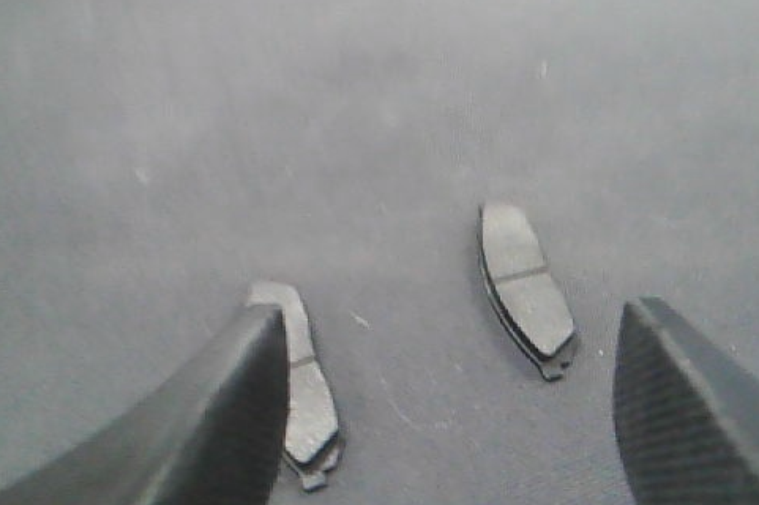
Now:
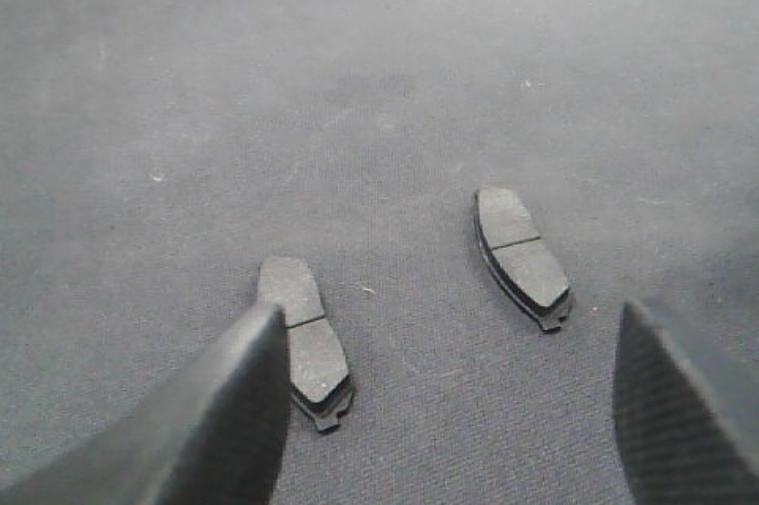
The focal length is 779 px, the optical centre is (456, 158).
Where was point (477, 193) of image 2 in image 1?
[482, 209]
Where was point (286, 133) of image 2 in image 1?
[282, 123]
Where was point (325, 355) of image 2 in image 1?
[314, 405]
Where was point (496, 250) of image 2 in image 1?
[499, 283]
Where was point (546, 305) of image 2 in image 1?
[549, 352]
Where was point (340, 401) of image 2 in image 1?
[327, 458]
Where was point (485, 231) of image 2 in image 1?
[488, 258]
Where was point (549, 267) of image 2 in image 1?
[555, 306]
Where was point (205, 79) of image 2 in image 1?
[198, 52]
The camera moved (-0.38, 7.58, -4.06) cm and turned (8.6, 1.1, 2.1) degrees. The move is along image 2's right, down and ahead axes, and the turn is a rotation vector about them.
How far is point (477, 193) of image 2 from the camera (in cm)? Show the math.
Match in image 1: (482, 209)
Lens distortion: small
Without the rotation = (482, 209) rotated by (-8.6, -1.1, -2.1) degrees = (471, 328)
Parallax in y = 328 − 193 = 135 px
Pixels from centre = 328 − 158 = 170 px
Depth = (focal length × move down − pixels from centre × move ahead) ÷ parallax = (779 × 7.58 − 170 × (-4.06)) ÷ 135 = (5904.82 − (-690.2)) ÷ 135 = 6595.02 ÷ 135 = 48.9 cm
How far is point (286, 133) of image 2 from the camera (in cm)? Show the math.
Match in image 1: (282, 123)
Lens distortion: small
Without the rotation = (282, 123) rotated by (-8.6, -1.1, -2.1) degrees = (266, 247)
Parallax in y = 247 − 133 = 114 px
Pixels from centre = 247 − 158 = 89 px
Depth = (focal length × move down − pixels from centre × move ahead) ÷ parallax = (779 × 7.58 − 89 × (-4.06)) ÷ 114 = (5904.82 − (-361.34)) ÷ 114 = 6266.16 ÷ 114 = 55.0 cm
